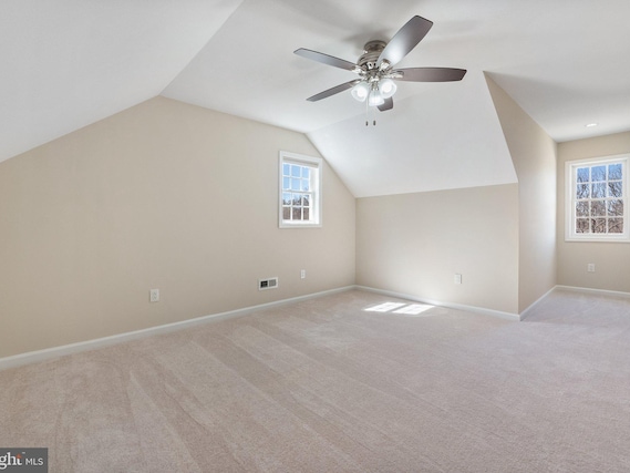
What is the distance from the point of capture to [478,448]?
1551 mm

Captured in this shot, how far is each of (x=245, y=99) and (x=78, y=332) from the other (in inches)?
111

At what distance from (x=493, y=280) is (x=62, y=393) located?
4357 mm

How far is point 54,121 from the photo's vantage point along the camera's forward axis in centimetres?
236

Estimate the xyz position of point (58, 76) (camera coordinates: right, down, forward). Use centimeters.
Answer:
(-138, -86, 169)

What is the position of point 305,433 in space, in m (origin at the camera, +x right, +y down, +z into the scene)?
(-0.05, 1.10, 1.71)

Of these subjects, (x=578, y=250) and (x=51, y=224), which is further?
(x=578, y=250)

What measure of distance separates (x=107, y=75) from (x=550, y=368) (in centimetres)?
391

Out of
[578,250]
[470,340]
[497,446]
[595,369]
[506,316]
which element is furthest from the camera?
[578,250]

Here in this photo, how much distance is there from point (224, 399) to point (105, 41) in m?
2.20

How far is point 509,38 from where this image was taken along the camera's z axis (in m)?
2.26

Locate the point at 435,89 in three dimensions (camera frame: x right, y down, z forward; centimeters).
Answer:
(127, -155, 316)

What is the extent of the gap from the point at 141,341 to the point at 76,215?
133 cm

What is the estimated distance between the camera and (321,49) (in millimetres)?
2437

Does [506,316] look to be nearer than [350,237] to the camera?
Yes

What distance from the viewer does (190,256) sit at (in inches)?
141

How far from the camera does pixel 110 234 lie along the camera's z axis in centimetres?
305

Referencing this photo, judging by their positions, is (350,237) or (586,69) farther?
(350,237)

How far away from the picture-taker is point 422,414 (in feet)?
6.03

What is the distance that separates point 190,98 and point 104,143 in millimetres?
976

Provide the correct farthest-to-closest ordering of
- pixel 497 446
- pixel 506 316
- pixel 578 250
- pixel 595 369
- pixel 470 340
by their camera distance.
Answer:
1. pixel 578 250
2. pixel 506 316
3. pixel 470 340
4. pixel 595 369
5. pixel 497 446

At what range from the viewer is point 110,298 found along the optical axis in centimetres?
304

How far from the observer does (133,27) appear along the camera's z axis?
1628mm
